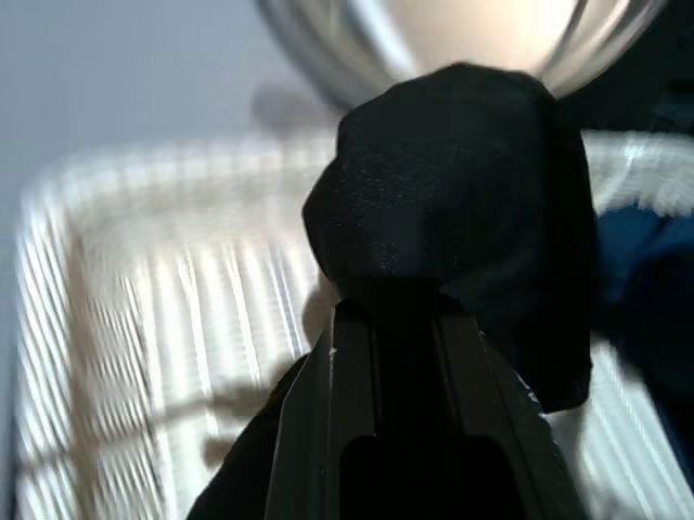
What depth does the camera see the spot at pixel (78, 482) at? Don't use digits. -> sixteen centimetres
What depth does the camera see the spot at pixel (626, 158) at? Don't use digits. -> twenty-nine centimetres
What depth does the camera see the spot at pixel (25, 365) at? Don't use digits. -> seventeen centimetres
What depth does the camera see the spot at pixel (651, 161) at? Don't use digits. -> thirty centimetres
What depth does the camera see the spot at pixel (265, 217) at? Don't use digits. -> twenty-three centimetres
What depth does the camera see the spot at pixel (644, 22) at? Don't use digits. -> twenty-five centimetres
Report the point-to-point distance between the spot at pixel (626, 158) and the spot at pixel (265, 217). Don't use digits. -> twenty-five centimetres
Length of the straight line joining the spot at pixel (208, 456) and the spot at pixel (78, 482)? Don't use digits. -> seven centimetres
